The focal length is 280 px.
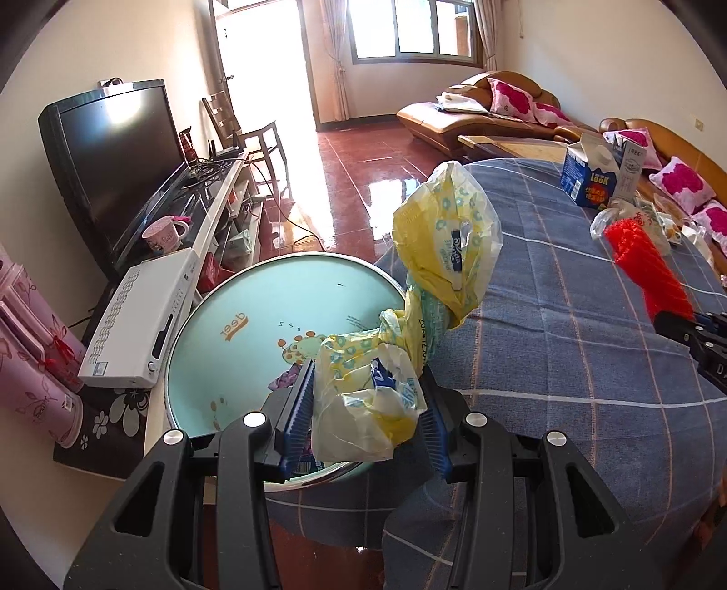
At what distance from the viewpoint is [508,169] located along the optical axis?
0.375m

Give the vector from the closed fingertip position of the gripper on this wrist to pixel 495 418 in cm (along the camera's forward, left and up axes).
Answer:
(1.2, -7.8, -3.6)

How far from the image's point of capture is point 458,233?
0.103 metres

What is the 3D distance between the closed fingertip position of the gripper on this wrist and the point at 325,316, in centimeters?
21.0

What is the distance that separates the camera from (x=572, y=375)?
0.147 metres

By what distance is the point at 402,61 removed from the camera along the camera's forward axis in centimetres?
251.9

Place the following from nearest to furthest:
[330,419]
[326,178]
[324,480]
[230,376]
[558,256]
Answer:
[330,419]
[324,480]
[558,256]
[230,376]
[326,178]

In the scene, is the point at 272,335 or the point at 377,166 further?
the point at 377,166

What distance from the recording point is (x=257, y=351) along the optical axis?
322 millimetres

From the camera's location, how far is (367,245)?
1.332m

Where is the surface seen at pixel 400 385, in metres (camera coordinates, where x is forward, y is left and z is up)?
(0.091, -0.012, -0.029)

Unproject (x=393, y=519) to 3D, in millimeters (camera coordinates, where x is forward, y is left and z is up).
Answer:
(213, -29, -219)

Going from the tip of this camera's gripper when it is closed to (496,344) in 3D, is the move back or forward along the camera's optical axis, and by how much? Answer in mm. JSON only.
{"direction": "forward", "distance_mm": 42}

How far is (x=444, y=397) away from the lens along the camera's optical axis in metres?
0.088

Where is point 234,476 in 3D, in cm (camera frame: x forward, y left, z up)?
(5.1, 3.1, -4.2)

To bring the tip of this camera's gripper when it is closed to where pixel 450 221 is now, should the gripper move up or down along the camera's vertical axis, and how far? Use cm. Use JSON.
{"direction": "up", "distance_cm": 6.5}

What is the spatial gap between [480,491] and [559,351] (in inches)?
6.31

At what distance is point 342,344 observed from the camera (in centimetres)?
10.7

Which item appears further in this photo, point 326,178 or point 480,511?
point 326,178

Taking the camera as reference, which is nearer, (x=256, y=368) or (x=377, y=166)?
(x=256, y=368)

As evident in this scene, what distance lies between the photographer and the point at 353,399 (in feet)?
0.303

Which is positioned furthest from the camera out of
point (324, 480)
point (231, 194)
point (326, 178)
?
point (326, 178)

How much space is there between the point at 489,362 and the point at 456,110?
2.307 m

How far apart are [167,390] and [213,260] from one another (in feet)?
2.399

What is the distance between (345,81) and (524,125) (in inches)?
84.25

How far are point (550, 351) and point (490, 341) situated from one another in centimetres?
4.8

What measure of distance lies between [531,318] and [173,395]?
11.49 inches
